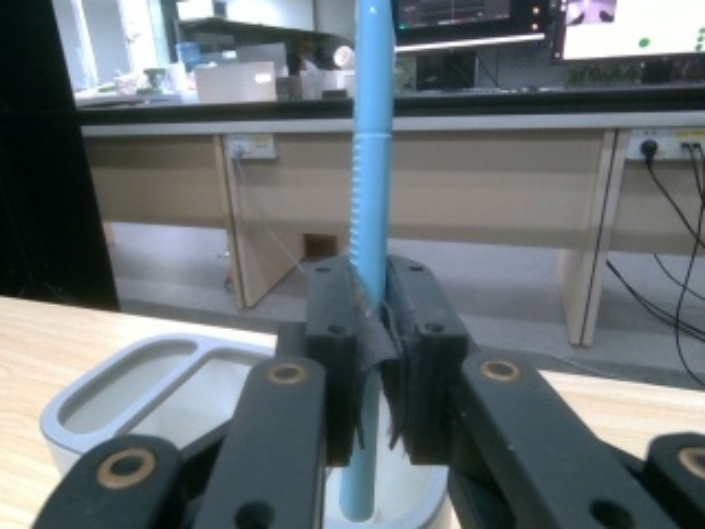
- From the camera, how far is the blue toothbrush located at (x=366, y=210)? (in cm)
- Around 9.7 cm.
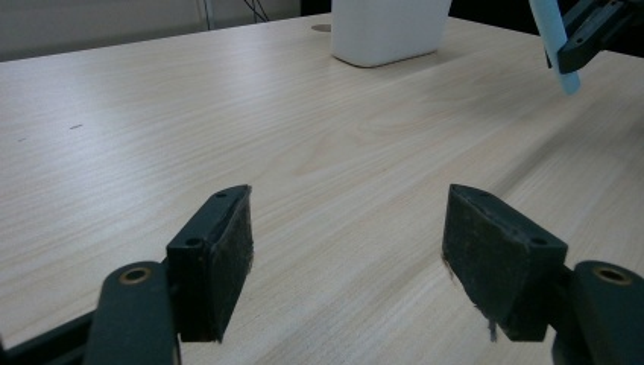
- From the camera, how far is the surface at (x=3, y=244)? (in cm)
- Around 16.2 cm.
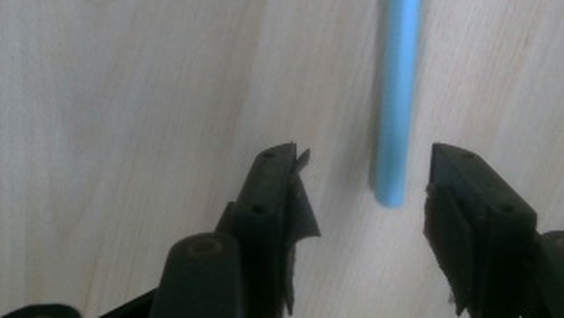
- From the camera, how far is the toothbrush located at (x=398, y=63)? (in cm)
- Around 12.0 cm.
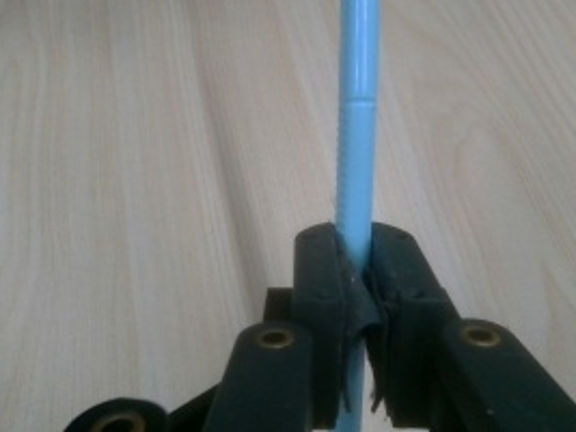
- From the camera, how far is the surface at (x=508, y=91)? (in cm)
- Around 21.4 cm.
